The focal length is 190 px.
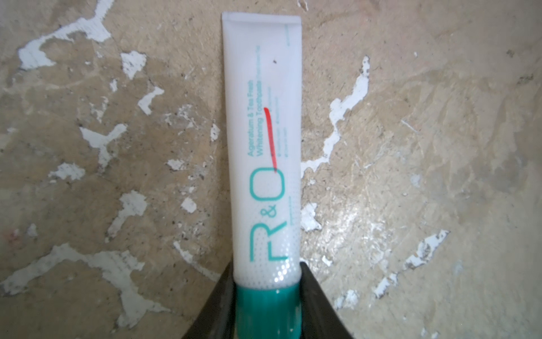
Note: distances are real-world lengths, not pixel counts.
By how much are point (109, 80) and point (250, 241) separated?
0.368 feet

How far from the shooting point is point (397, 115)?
0.408ft

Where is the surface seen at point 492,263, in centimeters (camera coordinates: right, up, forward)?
(14.0, -5.7, 11.9)

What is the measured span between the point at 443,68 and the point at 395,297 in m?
0.147

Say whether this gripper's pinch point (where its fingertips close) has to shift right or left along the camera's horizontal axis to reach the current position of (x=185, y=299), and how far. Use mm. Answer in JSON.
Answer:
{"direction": "left", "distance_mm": 42}

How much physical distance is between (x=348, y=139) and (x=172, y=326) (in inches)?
5.25

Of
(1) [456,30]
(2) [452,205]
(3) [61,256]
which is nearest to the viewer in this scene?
(3) [61,256]

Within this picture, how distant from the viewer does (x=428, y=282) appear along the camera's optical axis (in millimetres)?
112

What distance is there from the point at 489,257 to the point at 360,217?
0.290ft

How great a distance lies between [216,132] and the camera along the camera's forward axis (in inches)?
4.25

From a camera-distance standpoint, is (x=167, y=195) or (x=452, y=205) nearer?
(x=167, y=195)

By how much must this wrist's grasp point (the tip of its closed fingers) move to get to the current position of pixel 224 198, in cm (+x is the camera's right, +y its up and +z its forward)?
(-2.5, 3.4, 0.8)

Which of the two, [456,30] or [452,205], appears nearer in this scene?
[452,205]

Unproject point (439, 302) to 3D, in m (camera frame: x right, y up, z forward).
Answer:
(0.100, -0.075, 0.111)

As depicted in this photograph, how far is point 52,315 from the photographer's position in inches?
3.42

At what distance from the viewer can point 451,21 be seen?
0.464 ft

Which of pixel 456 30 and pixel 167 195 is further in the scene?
pixel 456 30

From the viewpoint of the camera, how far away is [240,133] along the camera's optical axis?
0.088m

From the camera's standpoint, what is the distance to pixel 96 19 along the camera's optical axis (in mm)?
108

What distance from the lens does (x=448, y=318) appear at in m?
0.110

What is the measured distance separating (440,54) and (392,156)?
84 millimetres

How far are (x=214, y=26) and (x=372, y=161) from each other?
12.5cm

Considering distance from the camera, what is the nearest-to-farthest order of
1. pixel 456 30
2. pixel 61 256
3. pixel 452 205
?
1. pixel 61 256
2. pixel 452 205
3. pixel 456 30

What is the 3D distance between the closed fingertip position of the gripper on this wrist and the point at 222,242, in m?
0.029

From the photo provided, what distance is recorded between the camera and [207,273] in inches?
3.84

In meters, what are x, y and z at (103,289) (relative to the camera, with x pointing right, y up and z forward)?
(-0.080, -0.055, 0.091)

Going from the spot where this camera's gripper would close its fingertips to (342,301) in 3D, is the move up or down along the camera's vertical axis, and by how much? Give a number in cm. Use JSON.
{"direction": "down", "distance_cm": 1.9}
